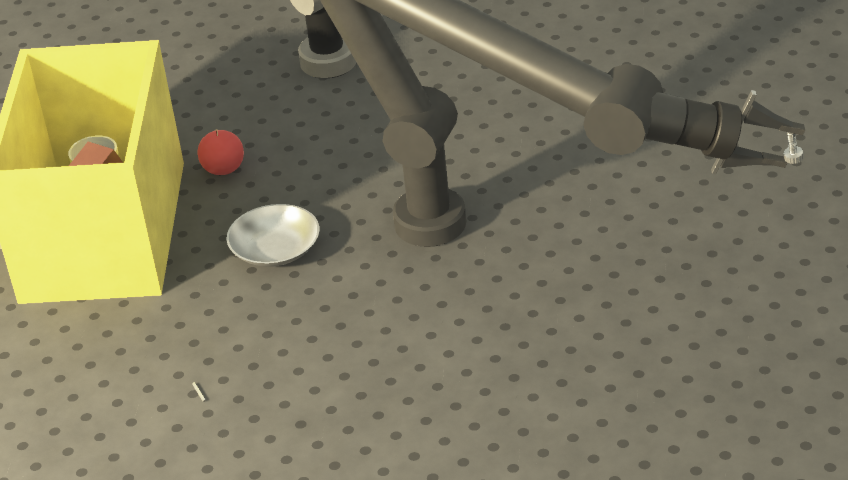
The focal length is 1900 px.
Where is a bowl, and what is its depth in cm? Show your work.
Pixel: (273, 234)
Endpoints: (227, 235), (317, 235)
Size in the image = 317 - 227 = 90 px
Physical size ≈ 12.6 cm
Distance from the camera = focal length × physical size / size in the image = 1900 × 12.6 / 90 = 266.0 cm
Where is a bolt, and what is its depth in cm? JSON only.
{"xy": [793, 150], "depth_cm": 235.9}
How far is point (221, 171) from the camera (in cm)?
277.5
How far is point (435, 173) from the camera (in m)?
2.581
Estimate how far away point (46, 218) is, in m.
2.517
